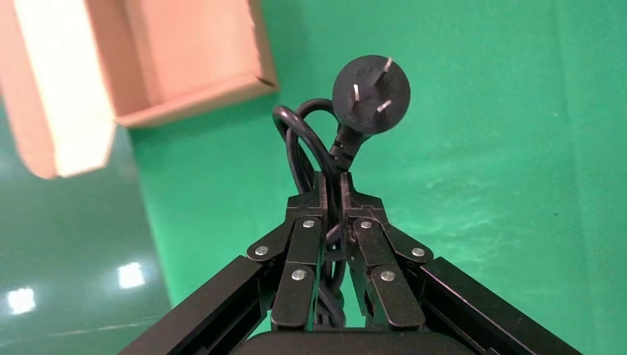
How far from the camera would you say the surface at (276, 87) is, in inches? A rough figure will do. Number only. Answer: 14
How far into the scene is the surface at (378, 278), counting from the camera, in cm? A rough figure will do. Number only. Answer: 10
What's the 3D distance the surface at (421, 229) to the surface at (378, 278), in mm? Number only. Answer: 274
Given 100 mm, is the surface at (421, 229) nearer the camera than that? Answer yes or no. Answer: No
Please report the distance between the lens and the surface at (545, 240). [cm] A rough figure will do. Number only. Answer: 33
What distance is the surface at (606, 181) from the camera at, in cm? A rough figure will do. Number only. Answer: 31
